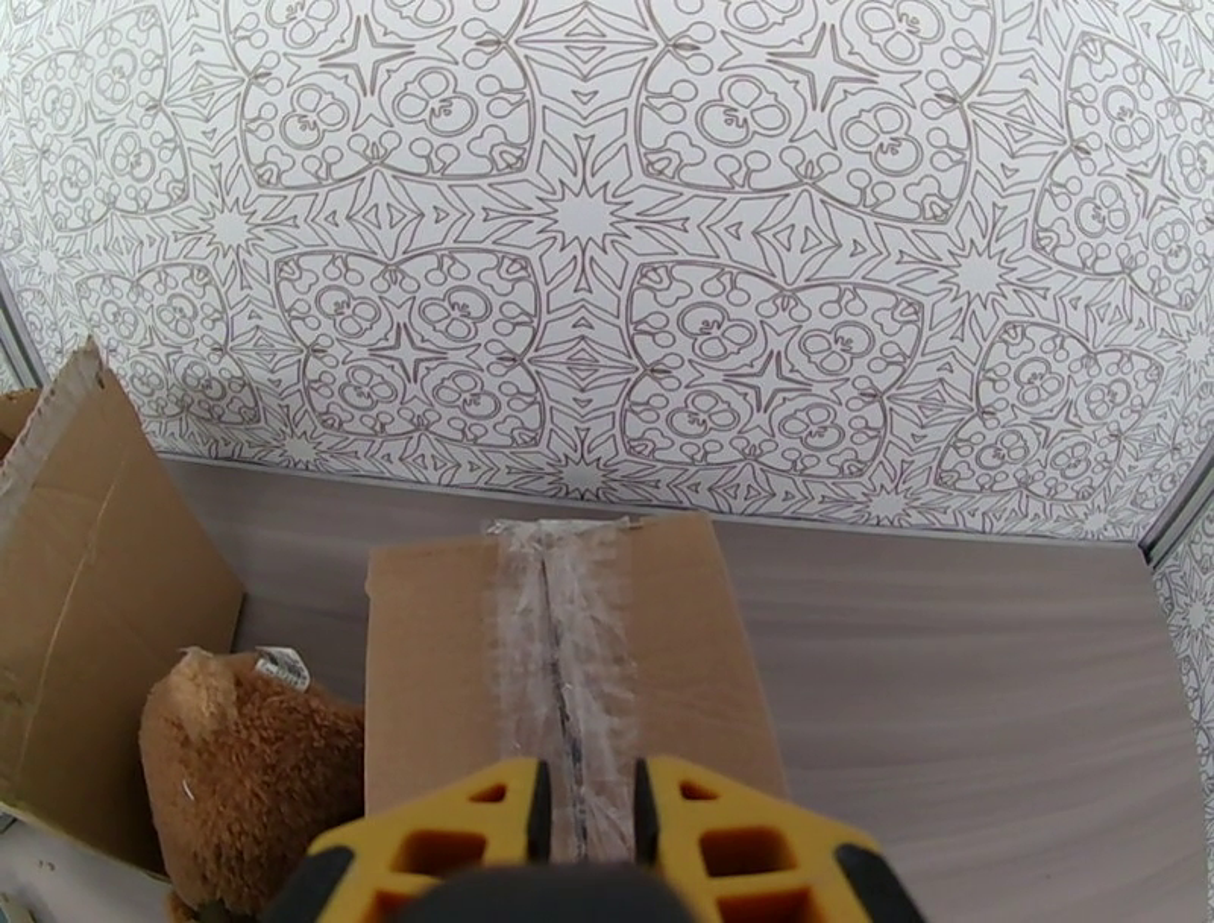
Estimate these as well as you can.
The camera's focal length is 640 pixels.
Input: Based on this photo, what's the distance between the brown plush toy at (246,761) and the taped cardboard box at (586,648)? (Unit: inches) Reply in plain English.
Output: The direct distance between the brown plush toy at (246,761) and the taped cardboard box at (586,648) works out to 5.7 inches.
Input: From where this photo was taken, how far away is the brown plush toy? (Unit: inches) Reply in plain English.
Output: The z-distance from the camera to the brown plush toy is 7.8 inches.
